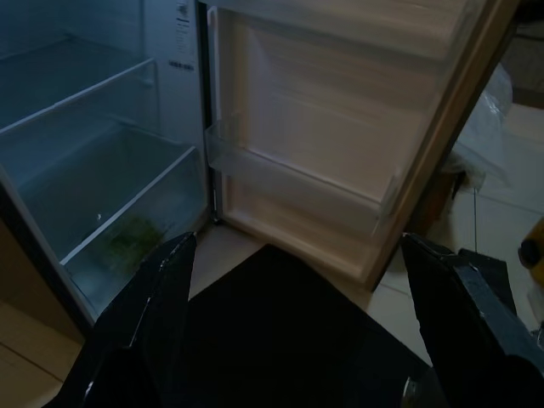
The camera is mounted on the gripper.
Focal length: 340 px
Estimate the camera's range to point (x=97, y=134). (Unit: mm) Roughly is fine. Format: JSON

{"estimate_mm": 872}

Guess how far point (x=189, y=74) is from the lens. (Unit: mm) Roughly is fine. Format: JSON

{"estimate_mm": 752}

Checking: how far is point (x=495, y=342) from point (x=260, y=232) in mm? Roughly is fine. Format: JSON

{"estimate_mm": 943}

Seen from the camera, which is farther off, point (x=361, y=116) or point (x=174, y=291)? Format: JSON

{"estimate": "point (x=361, y=116)"}

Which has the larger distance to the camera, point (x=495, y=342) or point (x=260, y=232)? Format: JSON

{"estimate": "point (x=260, y=232)"}

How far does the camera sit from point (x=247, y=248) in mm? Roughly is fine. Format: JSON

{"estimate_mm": 1052}

